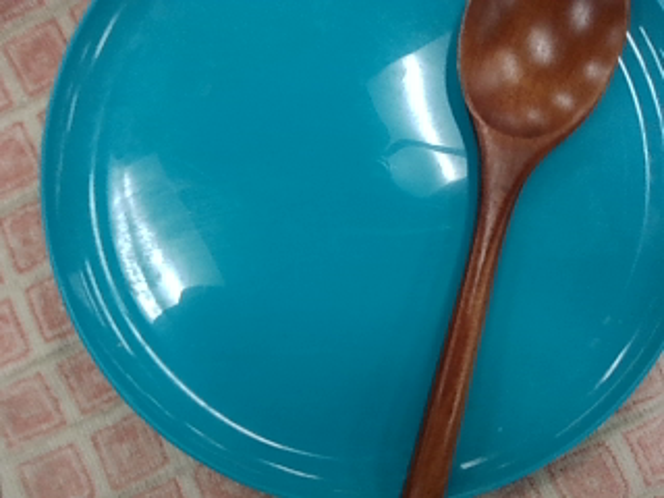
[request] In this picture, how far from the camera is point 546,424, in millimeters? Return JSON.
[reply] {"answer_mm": 167}
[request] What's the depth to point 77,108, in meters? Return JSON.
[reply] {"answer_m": 0.173}
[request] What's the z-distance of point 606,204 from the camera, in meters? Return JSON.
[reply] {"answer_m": 0.173}
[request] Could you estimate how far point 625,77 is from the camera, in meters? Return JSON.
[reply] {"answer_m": 0.174}
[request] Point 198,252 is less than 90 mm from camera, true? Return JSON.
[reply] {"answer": false}
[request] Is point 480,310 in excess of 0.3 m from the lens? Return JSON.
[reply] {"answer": false}
